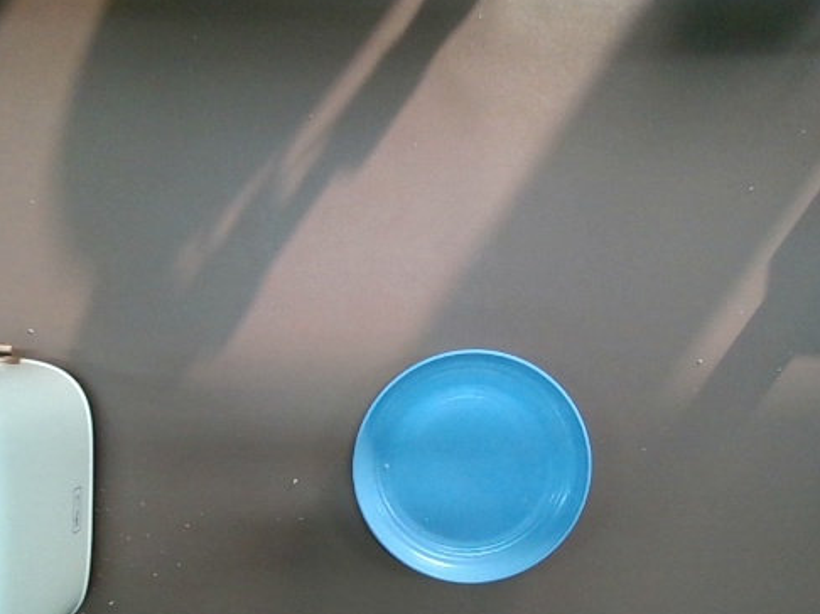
(1) width of the blue plate, in mm? Number only.
Solution: 199
